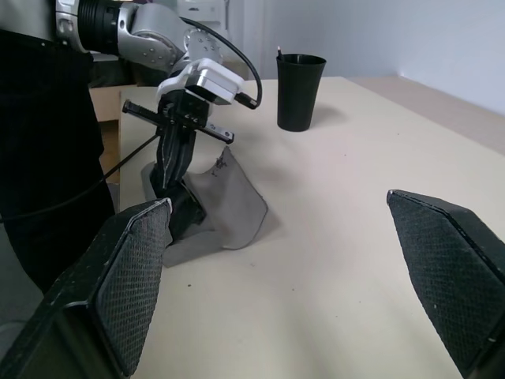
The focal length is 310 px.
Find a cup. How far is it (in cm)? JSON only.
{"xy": [289, 120], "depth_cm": 52.5}
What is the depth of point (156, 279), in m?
0.086
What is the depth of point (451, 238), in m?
0.071
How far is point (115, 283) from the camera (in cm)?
6.3
